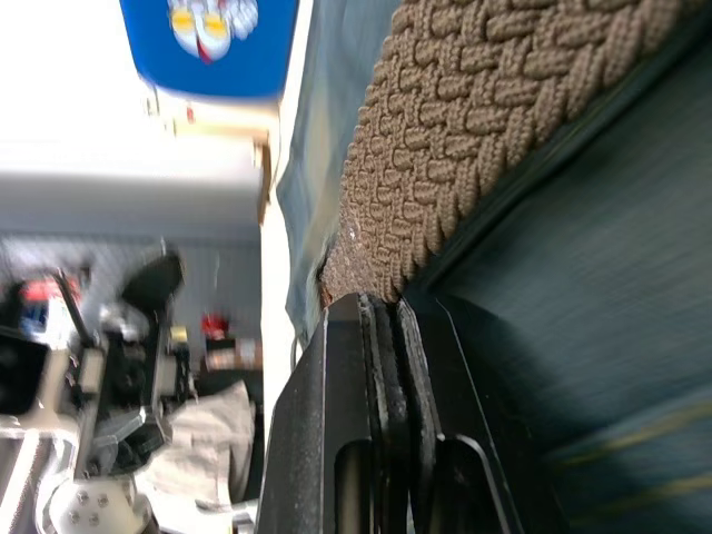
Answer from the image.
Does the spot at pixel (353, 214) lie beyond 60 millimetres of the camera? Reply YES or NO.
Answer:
YES
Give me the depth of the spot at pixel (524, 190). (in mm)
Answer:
Approximately 72 millimetres
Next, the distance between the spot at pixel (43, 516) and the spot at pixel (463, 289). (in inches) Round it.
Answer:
Approximately 12 inches
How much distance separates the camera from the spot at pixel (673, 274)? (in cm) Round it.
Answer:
Approximately 6 centimetres
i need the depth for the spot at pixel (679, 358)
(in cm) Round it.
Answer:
Approximately 6 centimetres
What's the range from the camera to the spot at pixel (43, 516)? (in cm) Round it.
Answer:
Approximately 27 centimetres
